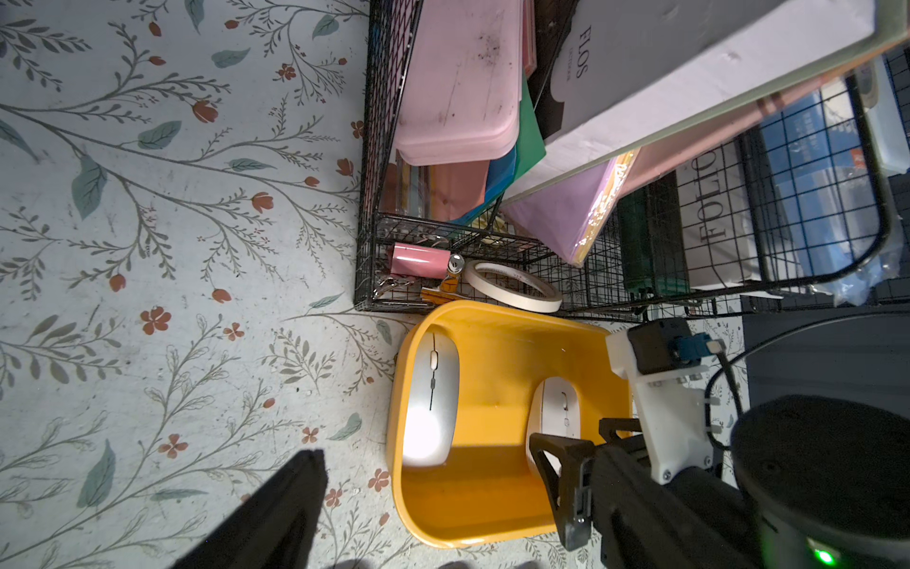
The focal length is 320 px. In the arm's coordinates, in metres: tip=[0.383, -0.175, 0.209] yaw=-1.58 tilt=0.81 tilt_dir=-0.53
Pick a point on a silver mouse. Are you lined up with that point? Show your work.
Silver mouse: at (430, 399)
Going straight down, the gripper lands at: (345, 395)
Error right in the picture ≈ 0.062 m
Error up in the picture ≈ -0.002 m
Picture right, in the arm's axes = (cos(yaw), sin(yaw)) = (cos(-1.58), sin(-1.58)) = (-0.009, -1.000)
Picture up, in the arm's axes = (-sin(yaw), cos(yaw)) = (1.000, -0.009)
Move = error right · picture right + error up · picture up = 0.062 · (-0.009, -1.000) + (-0.002) · (1.000, -0.009) = (-0.003, -0.062) m
New position = tip + move = (0.383, -0.175) + (-0.003, -0.062) = (0.380, -0.237) m
Length of the move = √((-0.003)² + (-0.062)²) = 0.062 m
Lined up (within 0.02 m)? 0.062 ≥ 0.02, so no
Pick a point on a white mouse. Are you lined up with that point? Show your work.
White mouse: at (553, 409)
Going straight down, the gripper lands at: (345, 395)
Error right in the picture ≈ 0.200 m
Error up in the picture ≈ -0.020 m
Picture right, in the arm's axes = (cos(yaw), sin(yaw)) = (cos(-1.58), sin(-1.58)) = (-0.009, -1.000)
Picture up, in the arm's axes = (-sin(yaw), cos(yaw)) = (1.000, -0.009)
Move = error right · picture right + error up · picture up = 0.200 · (-0.009, -1.000) + (-0.020) · (1.000, -0.009) = (-0.022, -0.200) m
New position = tip + move = (0.383, -0.175) + (-0.022, -0.200) = (0.361, -0.375) m
Length of the move = √((-0.022)² + (-0.200)²) = 0.201 m
Lined up (within 0.02 m)? 0.201 ≥ 0.02, so no
